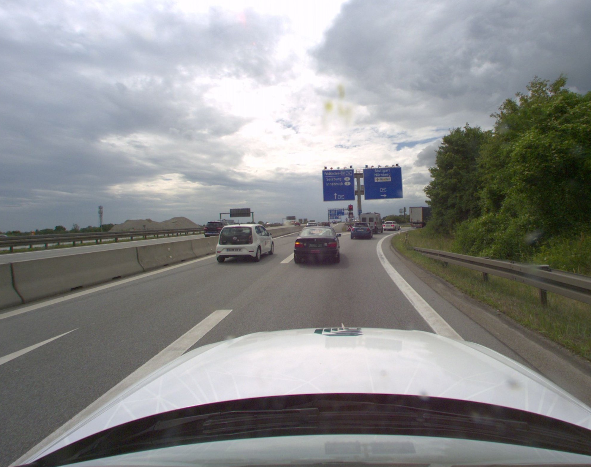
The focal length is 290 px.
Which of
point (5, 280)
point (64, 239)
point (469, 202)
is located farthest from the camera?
point (64, 239)

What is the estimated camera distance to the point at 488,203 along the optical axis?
44.5ft

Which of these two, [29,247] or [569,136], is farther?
[29,247]

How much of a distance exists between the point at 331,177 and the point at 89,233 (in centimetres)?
3521

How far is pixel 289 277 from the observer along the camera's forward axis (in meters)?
7.96

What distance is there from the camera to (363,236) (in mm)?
23729

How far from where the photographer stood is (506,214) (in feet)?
37.4

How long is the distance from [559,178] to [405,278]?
667 centimetres

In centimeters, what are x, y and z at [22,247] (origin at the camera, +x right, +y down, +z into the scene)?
(-1845, 88, 2268)

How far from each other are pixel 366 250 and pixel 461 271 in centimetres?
697

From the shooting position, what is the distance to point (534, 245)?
938 centimetres

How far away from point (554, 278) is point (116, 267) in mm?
10301

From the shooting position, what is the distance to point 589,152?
743cm

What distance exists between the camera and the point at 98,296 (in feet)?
22.7

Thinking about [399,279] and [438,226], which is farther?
[438,226]

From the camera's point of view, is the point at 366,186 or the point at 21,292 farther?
the point at 366,186

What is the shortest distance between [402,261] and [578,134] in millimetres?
6753

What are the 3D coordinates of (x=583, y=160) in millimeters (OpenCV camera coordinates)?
(8655, -2155, 7456)

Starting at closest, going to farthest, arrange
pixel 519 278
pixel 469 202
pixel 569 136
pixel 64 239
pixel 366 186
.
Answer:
pixel 519 278 → pixel 569 136 → pixel 469 202 → pixel 64 239 → pixel 366 186

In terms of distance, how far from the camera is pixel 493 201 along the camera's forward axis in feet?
43.2

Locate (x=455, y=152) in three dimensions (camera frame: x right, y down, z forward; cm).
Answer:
(1280, -635, 2115)

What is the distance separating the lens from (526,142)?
859 cm

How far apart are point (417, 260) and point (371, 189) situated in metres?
42.5
